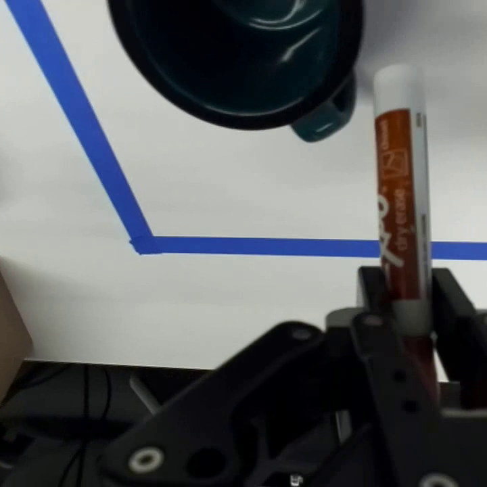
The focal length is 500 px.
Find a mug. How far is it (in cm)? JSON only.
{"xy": [246, 59], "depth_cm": 25.9}
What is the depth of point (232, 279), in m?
0.490
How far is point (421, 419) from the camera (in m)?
0.085
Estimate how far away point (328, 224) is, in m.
0.414
